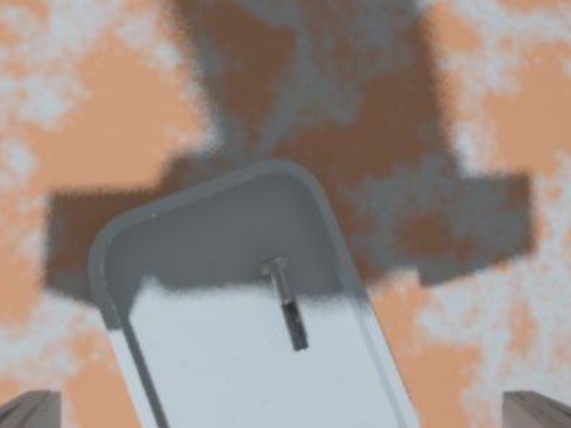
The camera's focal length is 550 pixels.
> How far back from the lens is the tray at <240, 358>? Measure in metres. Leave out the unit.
0.166
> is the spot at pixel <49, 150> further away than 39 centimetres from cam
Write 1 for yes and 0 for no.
0
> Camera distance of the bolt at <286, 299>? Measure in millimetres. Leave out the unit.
163
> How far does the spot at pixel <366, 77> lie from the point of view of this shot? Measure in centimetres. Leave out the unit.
18.8
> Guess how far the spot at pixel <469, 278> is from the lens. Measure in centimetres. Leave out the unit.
19.2
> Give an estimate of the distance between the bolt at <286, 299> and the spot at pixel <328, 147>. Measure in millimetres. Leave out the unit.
52
